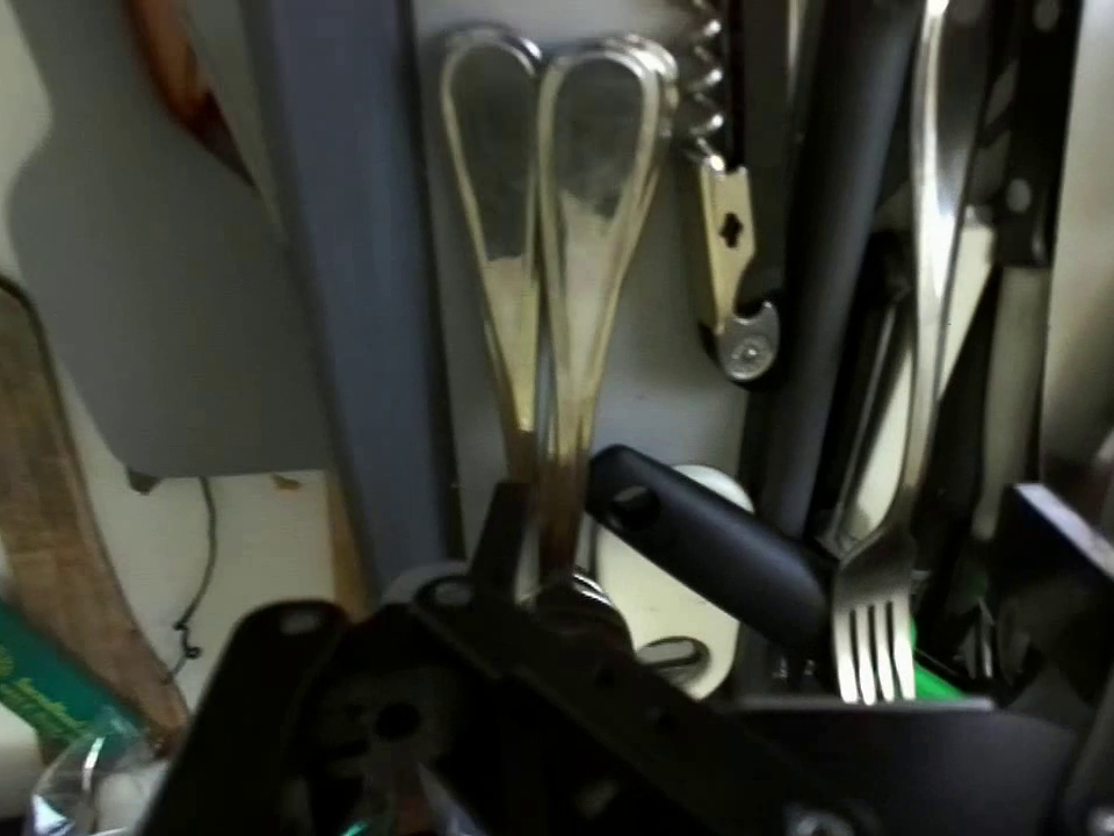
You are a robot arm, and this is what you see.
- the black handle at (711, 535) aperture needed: 2.6 centimeters
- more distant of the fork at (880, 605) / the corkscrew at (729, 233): the fork
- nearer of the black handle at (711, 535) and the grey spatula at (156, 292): the grey spatula
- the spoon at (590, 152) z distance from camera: 17.8 centimeters
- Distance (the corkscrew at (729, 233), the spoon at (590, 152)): 3.7 centimeters
